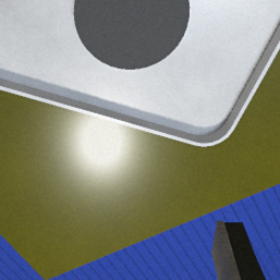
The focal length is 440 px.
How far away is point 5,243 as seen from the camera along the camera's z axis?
1.447 m

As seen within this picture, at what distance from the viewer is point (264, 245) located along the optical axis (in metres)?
1.536

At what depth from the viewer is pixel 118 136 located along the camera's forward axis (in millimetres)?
408

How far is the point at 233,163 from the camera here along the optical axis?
1.426 ft

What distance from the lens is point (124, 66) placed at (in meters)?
0.364

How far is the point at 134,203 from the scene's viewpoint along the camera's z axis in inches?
17.79

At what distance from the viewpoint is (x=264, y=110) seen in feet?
1.330

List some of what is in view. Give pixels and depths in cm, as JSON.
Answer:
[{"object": "coaster", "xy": [131, 11], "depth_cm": 34.1}]
